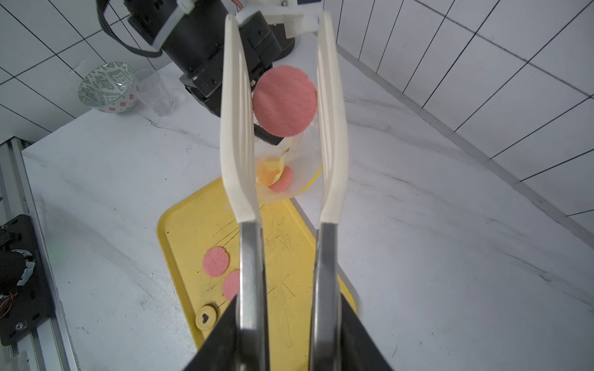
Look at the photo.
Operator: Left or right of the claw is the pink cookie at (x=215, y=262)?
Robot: left
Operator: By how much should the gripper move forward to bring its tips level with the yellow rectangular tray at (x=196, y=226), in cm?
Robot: 23 centimeters
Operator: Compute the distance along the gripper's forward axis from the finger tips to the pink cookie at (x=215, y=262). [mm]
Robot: 186 millimeters
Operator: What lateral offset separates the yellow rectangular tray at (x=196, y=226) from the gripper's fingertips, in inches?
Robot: 6 inches left
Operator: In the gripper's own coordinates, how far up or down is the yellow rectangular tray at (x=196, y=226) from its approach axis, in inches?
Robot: 5 inches down
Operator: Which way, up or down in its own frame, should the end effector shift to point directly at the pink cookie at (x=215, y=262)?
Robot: down
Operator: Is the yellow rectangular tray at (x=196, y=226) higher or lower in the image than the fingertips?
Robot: higher
